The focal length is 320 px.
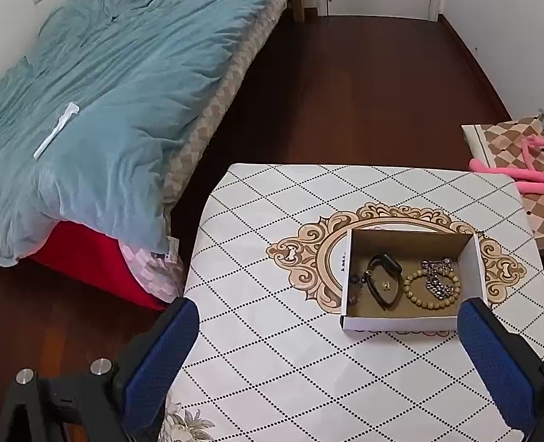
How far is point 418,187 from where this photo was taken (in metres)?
0.504

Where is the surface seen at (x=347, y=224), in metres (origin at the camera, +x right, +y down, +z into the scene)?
(0.118, 0.005, 0.490)

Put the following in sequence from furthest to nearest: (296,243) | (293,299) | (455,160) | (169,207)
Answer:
(455,160) > (169,207) > (296,243) > (293,299)

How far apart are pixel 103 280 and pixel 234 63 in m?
0.703

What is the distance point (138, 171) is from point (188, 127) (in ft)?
0.673

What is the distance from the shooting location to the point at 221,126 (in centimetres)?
139.4

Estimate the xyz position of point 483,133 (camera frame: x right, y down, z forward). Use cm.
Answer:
(66.9, -28.2, 82.2)

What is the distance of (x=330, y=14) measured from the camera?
202.1 cm

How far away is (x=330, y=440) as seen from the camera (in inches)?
12.60

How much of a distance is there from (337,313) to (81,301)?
1043mm

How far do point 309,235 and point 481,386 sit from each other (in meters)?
0.344

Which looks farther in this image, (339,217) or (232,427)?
(339,217)

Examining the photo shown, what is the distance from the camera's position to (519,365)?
0.059 m

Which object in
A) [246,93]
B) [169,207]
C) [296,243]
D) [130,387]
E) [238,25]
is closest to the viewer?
[130,387]

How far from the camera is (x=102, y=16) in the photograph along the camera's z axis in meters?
1.348

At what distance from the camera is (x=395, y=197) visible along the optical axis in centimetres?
50.1

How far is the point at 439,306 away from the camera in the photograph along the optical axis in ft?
1.251

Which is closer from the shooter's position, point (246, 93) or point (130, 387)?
point (130, 387)

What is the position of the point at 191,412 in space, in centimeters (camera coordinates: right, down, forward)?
(-11.9, 25.7, 36.3)

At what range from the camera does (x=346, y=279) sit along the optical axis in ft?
1.200

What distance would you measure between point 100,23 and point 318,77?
1.289m

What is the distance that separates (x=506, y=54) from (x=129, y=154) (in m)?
1.524

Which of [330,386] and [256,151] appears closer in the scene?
[330,386]
